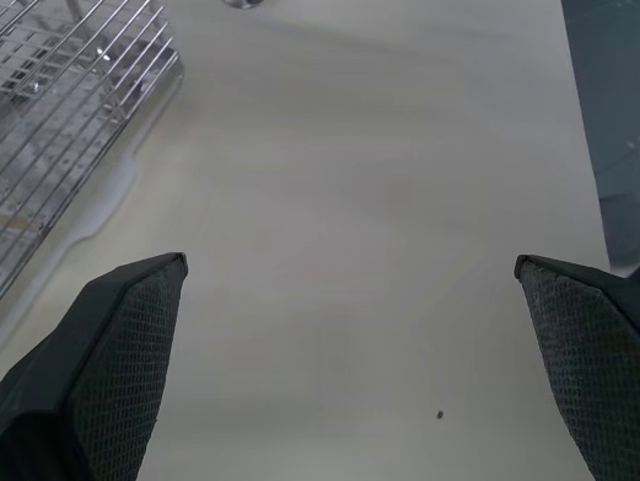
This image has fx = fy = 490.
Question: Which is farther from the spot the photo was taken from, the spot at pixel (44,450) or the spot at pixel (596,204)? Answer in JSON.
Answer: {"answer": "spot at pixel (596,204)"}

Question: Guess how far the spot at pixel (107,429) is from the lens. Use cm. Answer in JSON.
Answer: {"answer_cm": 6.4}

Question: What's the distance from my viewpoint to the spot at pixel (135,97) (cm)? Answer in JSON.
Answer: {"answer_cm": 28.3}

